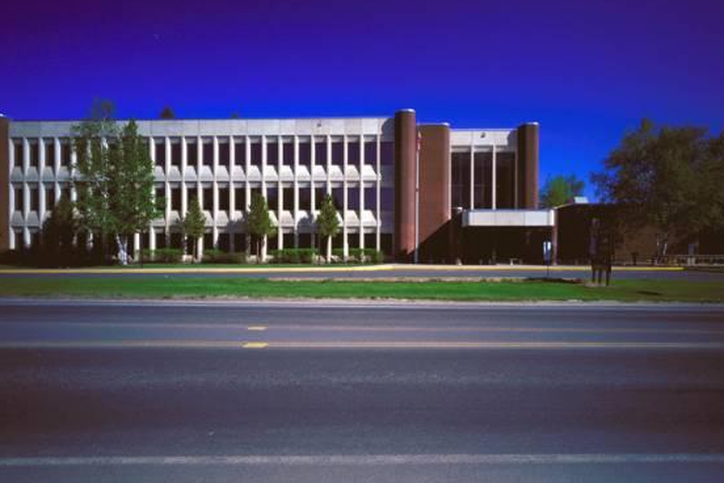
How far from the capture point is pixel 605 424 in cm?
447

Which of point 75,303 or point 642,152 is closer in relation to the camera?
point 75,303

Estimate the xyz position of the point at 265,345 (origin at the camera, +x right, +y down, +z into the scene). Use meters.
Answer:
(-1.66, 1.79, 7.83)

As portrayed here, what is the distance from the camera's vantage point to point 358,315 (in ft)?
38.1

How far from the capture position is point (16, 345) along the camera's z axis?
25.6 ft

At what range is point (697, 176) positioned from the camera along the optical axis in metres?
32.5

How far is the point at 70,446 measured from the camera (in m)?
4.02

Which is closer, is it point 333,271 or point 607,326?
point 607,326

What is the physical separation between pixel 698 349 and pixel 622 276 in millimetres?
19822

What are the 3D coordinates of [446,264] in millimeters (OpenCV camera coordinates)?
(7172, 1934, 38158)

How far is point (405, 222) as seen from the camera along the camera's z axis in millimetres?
40422

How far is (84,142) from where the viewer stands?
3588cm

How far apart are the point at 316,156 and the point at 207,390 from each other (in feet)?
124

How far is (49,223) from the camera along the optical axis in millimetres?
41020

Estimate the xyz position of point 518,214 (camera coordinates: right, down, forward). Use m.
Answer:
(13.13, -2.26, 37.56)

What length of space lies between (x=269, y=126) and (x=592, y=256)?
3098cm

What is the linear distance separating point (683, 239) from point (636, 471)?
44552 mm

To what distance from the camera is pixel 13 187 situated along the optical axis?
43.3m

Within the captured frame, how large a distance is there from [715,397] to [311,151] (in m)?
38.9

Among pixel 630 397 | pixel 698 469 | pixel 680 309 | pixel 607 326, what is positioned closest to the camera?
pixel 698 469

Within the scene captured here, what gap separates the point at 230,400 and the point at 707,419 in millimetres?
5036

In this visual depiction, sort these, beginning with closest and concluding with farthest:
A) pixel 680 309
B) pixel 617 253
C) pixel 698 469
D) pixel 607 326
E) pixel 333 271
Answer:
pixel 698 469 < pixel 607 326 < pixel 680 309 < pixel 333 271 < pixel 617 253

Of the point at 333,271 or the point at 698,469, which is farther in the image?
the point at 333,271
